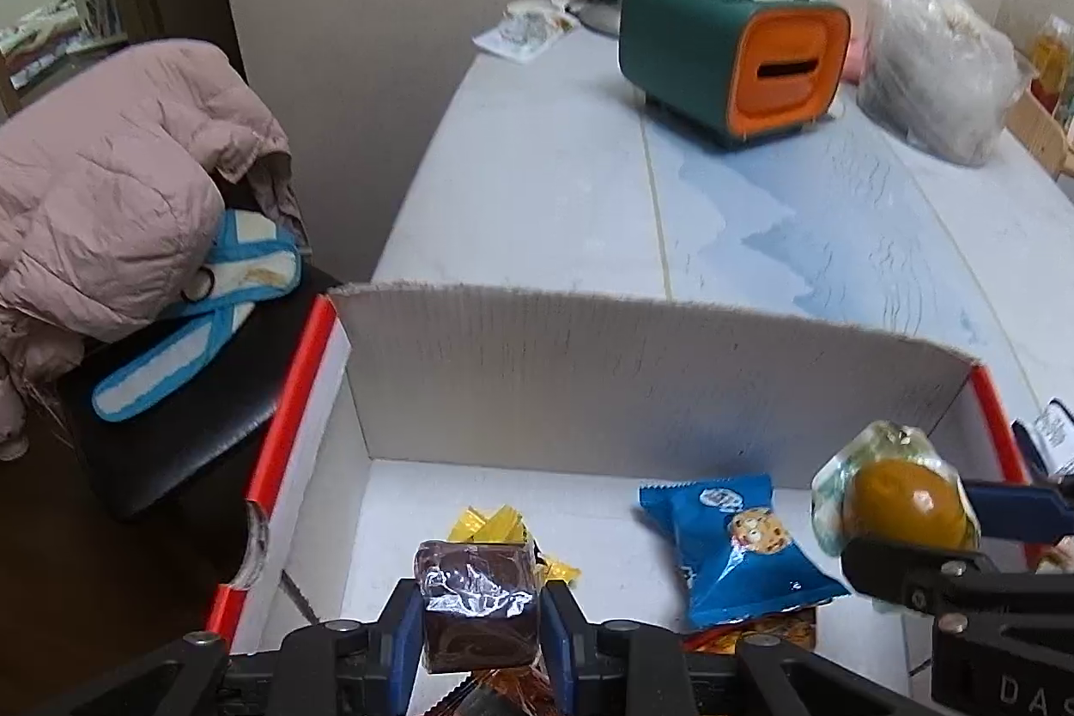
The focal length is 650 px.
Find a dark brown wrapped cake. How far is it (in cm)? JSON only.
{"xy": [477, 609], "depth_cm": 14.2}
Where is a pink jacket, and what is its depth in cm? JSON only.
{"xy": [102, 212], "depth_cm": 64.3}
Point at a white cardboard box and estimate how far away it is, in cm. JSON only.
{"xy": [624, 377], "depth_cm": 25.9}
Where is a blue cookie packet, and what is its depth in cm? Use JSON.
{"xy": [736, 552], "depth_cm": 23.4}
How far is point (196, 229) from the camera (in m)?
0.696
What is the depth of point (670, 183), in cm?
47.1
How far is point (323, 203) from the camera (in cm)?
121.1
